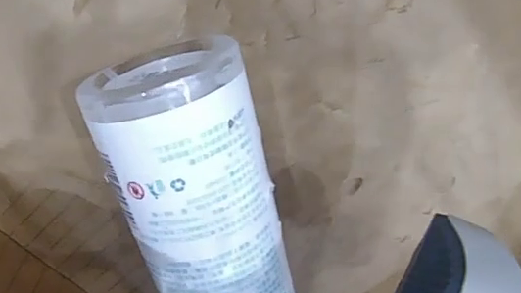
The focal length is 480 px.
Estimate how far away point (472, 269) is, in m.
0.087
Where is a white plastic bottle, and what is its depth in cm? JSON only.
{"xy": [171, 120], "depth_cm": 10.2}
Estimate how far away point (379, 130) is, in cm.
14.1
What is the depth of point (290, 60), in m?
0.131
